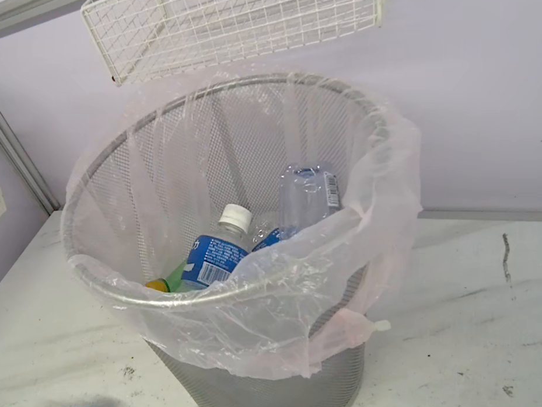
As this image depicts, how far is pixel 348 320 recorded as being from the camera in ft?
0.974

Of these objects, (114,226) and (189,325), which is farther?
(114,226)

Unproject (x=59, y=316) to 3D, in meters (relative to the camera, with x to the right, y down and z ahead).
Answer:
(-0.366, 0.183, 0.605)

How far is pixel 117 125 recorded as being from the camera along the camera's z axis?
40.0 centimetres

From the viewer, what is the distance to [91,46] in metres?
0.599

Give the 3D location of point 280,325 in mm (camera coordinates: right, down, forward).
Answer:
(4, 67, 235)

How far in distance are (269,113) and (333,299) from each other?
23.0 centimetres

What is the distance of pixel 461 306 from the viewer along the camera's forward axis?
0.520 meters

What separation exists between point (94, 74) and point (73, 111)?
102 mm

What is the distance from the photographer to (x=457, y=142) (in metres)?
0.589

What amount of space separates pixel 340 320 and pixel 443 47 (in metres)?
0.352

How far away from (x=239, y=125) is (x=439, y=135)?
28.1 centimetres

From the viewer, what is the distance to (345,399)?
1.370ft

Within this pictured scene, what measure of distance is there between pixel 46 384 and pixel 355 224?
0.526 m

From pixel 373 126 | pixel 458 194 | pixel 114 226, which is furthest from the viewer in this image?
pixel 458 194

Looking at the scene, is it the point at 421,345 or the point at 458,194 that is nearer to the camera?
the point at 421,345

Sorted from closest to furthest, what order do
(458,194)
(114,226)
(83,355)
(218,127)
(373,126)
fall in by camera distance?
(373,126) < (114,226) < (218,127) < (83,355) < (458,194)

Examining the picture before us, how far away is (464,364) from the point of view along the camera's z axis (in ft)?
1.542

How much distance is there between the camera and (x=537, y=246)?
0.566 meters

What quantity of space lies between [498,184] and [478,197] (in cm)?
2.8

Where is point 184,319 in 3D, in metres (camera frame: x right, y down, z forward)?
(-0.053, 0.067, 0.233)

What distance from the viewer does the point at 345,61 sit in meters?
0.548

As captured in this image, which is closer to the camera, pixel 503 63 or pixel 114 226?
pixel 114 226
